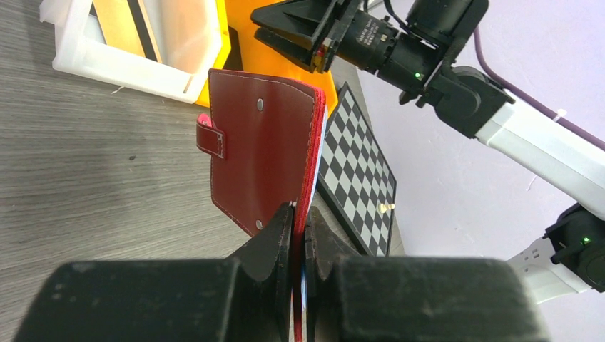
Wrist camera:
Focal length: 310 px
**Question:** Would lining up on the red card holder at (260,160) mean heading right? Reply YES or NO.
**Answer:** NO

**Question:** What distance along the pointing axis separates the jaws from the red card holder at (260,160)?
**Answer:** 24 mm from the fingertips.

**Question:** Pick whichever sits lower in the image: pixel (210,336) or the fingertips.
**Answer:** In the image, pixel (210,336) appears lower than the fingertips.

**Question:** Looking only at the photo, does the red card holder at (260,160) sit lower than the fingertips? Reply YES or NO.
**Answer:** NO.

